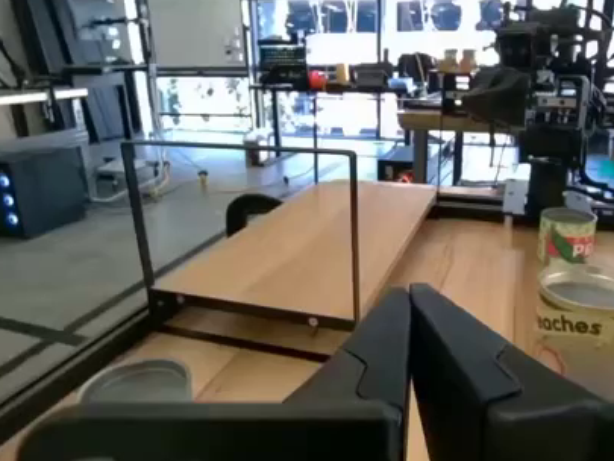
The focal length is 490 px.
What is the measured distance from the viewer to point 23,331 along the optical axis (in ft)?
7.282

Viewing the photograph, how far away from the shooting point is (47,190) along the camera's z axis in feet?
11.113

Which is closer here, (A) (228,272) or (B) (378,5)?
(A) (228,272)

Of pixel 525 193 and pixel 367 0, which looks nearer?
pixel 525 193

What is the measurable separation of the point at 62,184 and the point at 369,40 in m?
2.636

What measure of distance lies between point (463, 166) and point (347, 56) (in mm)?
1732

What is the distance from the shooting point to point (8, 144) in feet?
10.994

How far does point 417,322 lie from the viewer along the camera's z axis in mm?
86

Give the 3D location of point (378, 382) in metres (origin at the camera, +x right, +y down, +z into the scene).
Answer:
(0.009, 0.019, 0.063)

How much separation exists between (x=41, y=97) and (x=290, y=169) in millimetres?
2018

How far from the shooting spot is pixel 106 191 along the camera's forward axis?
4007 millimetres

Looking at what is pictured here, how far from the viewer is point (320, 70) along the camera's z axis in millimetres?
4344

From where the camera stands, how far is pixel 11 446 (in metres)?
0.353

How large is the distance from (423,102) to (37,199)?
8.391 ft

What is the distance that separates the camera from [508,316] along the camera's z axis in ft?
1.534

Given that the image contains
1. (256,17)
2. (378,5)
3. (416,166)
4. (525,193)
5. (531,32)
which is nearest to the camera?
(531,32)

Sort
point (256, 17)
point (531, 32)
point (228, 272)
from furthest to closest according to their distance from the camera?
point (256, 17)
point (531, 32)
point (228, 272)

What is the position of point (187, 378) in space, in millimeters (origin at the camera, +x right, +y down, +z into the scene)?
(-75, 94, 322)

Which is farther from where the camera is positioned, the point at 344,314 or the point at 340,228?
the point at 340,228

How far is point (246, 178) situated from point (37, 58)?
1.862 metres

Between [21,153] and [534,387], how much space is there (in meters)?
3.735

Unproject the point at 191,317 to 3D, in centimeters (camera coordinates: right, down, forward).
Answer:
(-11.1, 8.5, 49.8)

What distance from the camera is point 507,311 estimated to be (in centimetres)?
47.7
